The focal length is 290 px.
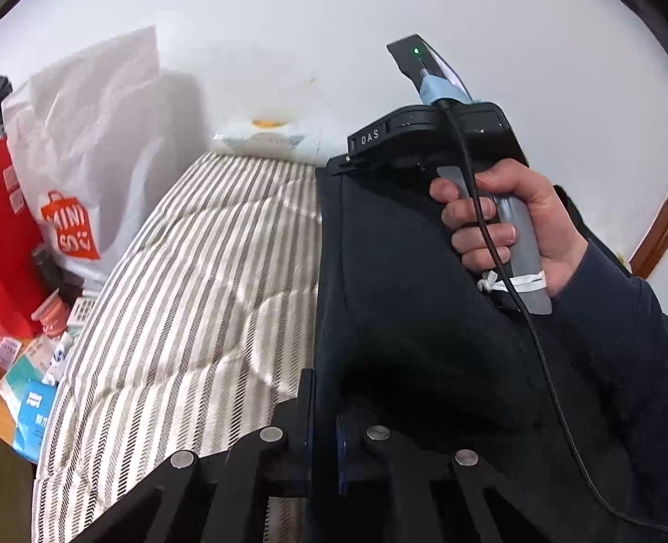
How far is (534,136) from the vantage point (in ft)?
0.94

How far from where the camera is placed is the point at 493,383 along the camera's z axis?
124 mm

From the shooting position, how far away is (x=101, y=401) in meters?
0.09

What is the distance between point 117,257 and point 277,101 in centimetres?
25.4

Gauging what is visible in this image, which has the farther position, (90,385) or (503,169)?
(503,169)

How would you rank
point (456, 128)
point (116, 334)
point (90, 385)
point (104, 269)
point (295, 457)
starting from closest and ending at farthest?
point (295, 457)
point (90, 385)
point (116, 334)
point (456, 128)
point (104, 269)

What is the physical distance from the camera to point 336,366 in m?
0.11

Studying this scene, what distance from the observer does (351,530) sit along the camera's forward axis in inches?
2.78

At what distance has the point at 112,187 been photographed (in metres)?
0.22

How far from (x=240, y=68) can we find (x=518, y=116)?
0.34 meters

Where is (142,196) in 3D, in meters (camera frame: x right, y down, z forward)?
(-0.205, -0.088, 0.253)

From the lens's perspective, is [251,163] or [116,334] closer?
[116,334]

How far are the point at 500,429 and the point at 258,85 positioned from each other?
37.0 centimetres

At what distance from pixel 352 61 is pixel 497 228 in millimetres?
235

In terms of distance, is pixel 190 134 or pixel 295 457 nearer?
pixel 295 457

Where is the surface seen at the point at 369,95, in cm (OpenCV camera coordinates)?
(4.2, -20.0, 27.7)

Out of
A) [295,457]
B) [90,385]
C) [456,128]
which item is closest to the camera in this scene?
[295,457]

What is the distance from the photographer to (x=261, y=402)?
0.384 ft

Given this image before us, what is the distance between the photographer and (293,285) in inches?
6.81

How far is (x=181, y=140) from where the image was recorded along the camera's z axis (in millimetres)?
277

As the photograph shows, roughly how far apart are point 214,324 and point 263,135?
21.6 centimetres

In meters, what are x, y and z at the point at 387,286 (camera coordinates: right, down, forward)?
(0.028, 0.008, 0.147)

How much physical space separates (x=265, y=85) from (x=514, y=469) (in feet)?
1.28
